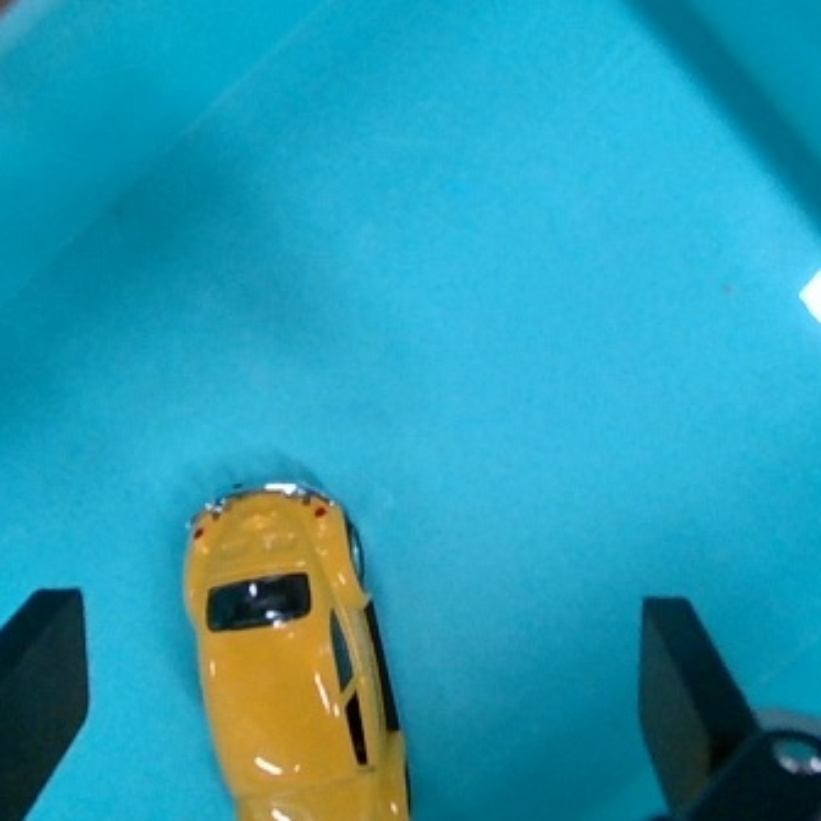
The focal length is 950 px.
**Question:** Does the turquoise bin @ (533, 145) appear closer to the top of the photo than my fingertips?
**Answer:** Yes

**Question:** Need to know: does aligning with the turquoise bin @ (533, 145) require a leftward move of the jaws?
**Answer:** No

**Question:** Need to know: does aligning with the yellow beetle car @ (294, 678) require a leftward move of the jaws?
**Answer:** Yes

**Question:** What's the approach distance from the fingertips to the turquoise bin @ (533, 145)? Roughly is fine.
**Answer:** 9 centimetres

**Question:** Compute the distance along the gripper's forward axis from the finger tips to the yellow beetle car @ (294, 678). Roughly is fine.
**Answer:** 7 centimetres

